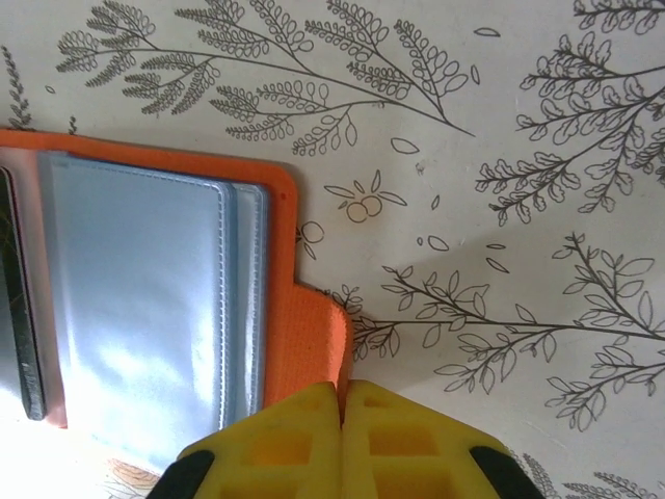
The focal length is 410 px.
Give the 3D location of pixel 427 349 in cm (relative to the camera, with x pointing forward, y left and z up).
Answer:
(10.3, -2.3, -2.5)

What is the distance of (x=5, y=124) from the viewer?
122 millimetres

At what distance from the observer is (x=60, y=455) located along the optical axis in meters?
0.16

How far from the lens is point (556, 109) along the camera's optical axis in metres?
0.08

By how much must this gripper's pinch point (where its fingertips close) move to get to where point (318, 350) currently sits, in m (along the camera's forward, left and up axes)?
(0.016, 0.006, 0.008)

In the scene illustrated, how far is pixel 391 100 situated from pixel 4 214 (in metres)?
0.11

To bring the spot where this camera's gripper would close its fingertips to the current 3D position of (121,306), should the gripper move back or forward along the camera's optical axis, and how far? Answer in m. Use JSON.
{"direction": "forward", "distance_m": 0.025}

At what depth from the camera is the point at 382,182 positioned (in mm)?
95

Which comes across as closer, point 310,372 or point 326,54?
point 326,54

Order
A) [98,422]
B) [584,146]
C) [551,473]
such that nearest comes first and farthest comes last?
1. [584,146]
2. [551,473]
3. [98,422]

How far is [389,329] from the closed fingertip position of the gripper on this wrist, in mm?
22

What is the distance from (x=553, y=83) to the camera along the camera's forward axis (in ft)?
0.26

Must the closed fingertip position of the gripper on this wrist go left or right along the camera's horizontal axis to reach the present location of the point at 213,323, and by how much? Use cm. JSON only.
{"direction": "left", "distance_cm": 3.4}

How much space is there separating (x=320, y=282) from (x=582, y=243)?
0.200 ft

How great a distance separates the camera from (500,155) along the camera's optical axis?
0.282 ft

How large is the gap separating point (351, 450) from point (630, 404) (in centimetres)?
7.1

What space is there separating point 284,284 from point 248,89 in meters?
0.05

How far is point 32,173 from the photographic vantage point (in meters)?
0.12

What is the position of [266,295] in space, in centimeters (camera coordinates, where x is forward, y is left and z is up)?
(10.7, 1.8, -1.2)

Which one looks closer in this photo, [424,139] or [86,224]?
[424,139]

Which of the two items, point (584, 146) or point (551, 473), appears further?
point (551, 473)

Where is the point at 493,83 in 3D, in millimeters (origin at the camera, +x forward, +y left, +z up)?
(83, -32, 34)

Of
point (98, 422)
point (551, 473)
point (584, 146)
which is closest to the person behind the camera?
point (584, 146)

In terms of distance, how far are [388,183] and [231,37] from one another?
5.1 cm

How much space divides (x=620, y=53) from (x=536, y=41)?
0.050 ft

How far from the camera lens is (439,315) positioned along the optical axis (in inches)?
3.91

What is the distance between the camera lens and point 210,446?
0.213 ft
